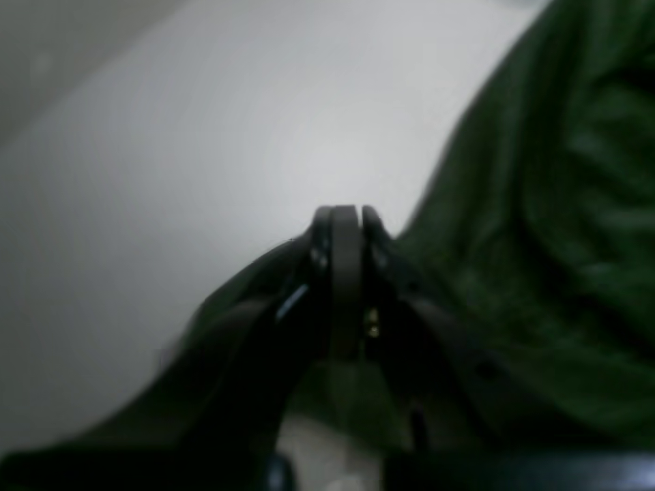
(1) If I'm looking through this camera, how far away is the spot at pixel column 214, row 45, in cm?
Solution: 22 cm.
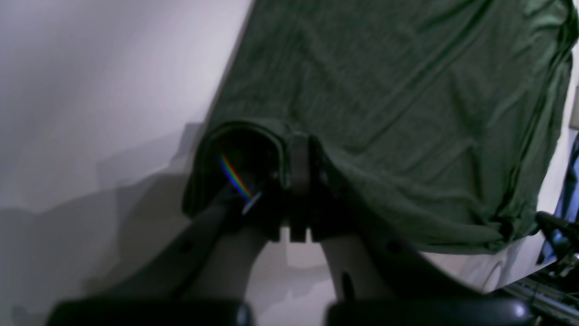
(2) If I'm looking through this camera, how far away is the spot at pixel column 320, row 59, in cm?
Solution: 14 cm.
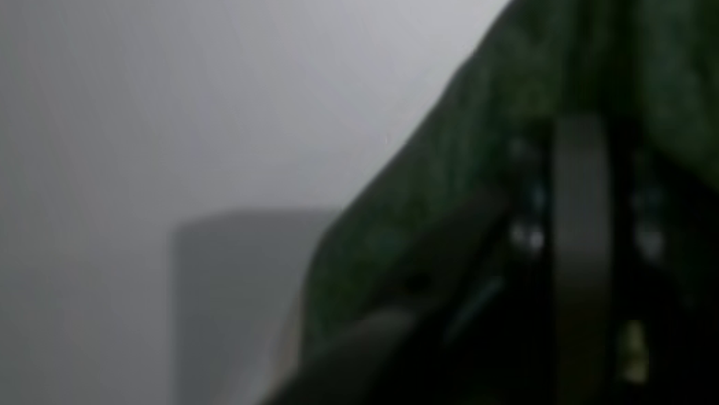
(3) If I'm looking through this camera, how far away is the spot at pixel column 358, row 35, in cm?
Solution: 15 cm.
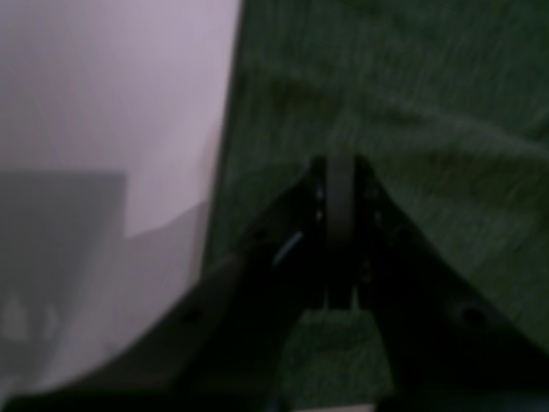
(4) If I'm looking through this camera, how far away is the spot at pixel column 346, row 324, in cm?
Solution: 15 cm.
